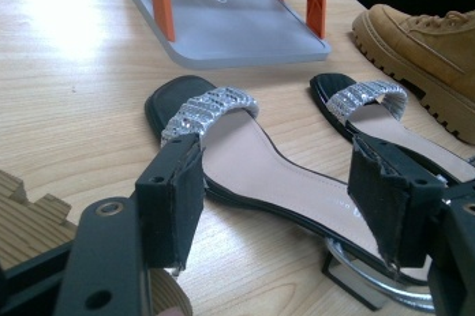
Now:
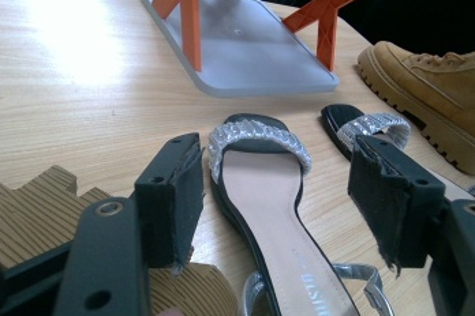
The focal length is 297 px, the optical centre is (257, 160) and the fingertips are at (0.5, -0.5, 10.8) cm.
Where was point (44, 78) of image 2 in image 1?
out of view
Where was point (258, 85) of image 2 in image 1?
[241, 55]
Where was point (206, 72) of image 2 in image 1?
[183, 43]
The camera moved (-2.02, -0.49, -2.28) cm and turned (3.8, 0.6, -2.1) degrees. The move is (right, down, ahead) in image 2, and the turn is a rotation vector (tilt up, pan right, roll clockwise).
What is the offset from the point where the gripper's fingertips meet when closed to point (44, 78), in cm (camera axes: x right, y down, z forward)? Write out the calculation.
In image 1: out of view, so can't triangulate
Depth ≈ 25.2 cm
Right of the camera ≈ -18.3 cm
Down from the camera ≈ -7.1 cm
From the fingertips = (right, down, depth) − fingertips = (-18.3, -7.1, 25.2) − (0.5, -0.5, 10.8) = (-18.8, -6.6, 14.4) cm
Between the fingers? no
